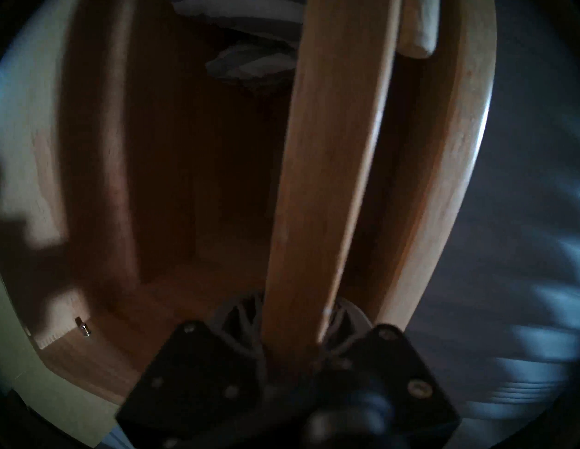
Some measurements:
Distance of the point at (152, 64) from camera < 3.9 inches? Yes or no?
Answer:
No
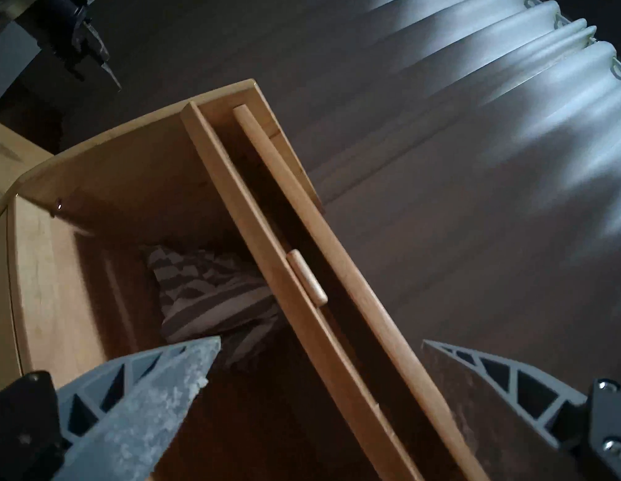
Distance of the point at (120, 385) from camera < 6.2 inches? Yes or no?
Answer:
Yes
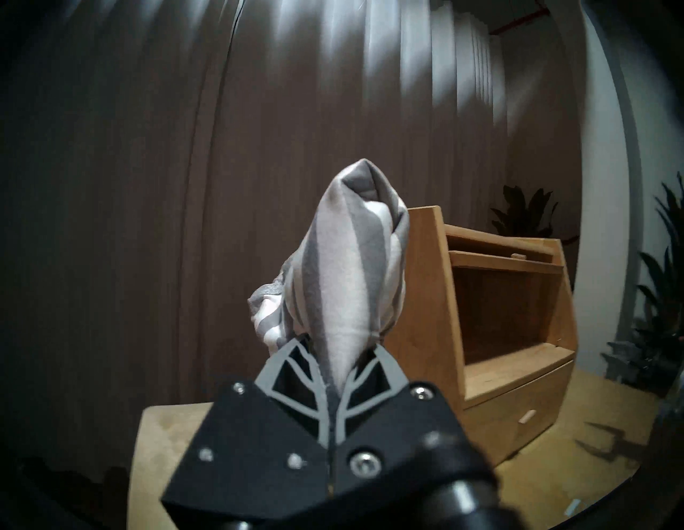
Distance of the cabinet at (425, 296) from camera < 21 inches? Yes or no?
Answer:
Yes
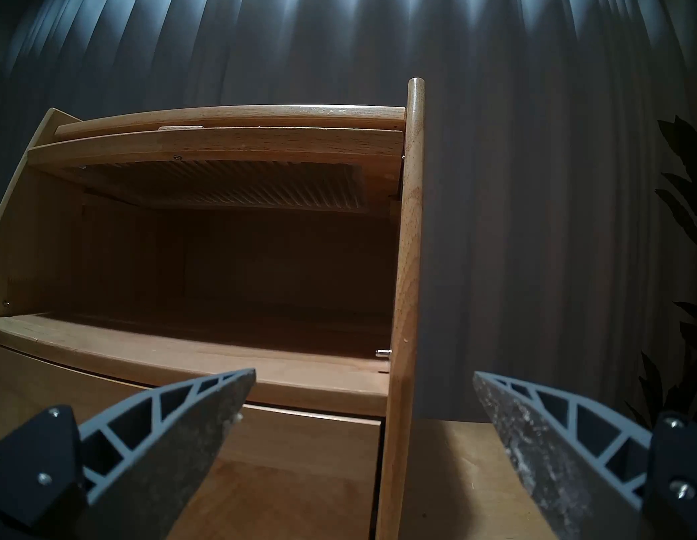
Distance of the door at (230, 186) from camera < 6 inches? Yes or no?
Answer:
No
